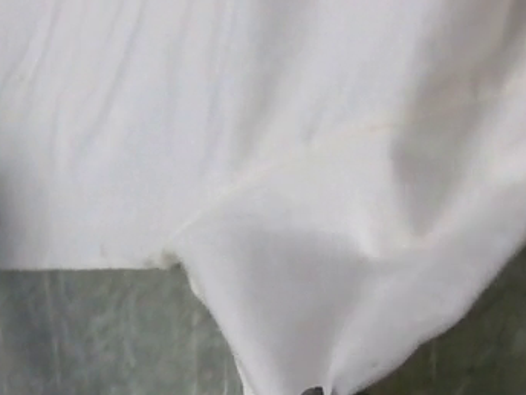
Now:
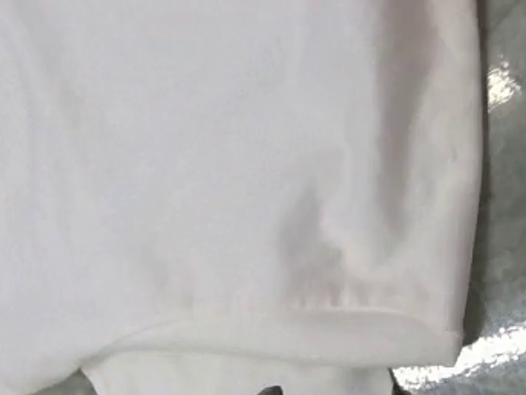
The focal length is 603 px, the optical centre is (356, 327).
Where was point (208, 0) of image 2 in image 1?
out of view
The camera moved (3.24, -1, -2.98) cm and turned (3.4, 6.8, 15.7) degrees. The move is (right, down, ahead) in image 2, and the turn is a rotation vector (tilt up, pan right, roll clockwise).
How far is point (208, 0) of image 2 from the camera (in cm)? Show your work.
Same point in image 1: out of view, so can't triangulate
Estimated depth ≈ 20.7 cm
